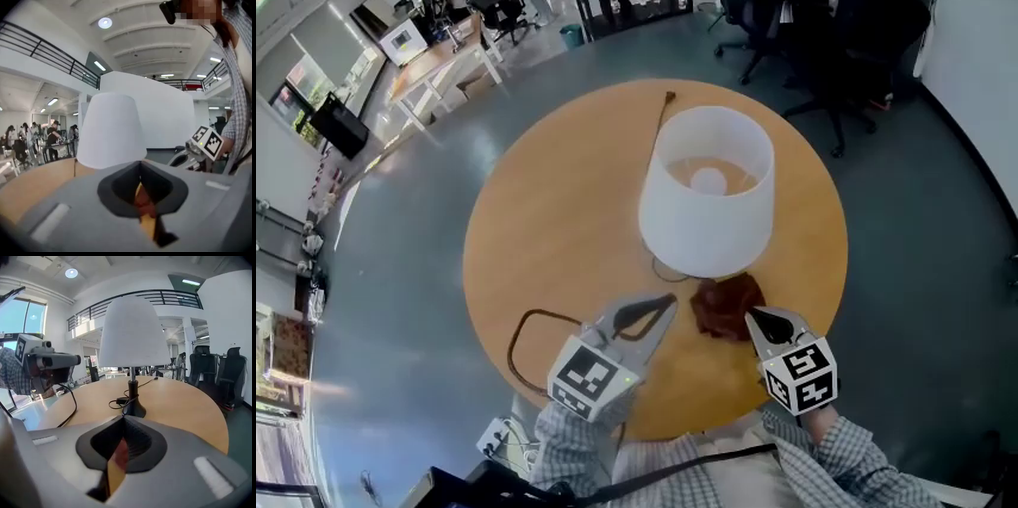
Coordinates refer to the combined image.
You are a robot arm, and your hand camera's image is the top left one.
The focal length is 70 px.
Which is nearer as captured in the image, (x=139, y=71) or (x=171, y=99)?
(x=171, y=99)

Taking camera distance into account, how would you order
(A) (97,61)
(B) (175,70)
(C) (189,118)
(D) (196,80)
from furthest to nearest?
(B) (175,70)
(A) (97,61)
(D) (196,80)
(C) (189,118)

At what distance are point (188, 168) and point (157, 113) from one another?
237.5 cm

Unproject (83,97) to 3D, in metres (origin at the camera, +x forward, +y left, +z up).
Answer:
(2.409, 1.512, 0.990)

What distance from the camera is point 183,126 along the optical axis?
6.600ft

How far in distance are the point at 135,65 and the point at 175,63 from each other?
9.573 feet

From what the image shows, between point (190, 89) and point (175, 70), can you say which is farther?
point (175, 70)

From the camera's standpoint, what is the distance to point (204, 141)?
0.125m

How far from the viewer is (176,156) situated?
0.214m

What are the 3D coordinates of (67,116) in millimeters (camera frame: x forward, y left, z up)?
(4884, 4415, 659)

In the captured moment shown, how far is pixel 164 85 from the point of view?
2145mm

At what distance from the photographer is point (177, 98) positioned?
2.030 m

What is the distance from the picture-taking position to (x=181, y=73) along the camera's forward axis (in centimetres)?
415.1

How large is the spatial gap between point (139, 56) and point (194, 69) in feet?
11.631

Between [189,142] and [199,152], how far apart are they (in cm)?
5.0

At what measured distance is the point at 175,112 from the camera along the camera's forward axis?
81.98 inches

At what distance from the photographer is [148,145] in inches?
95.84
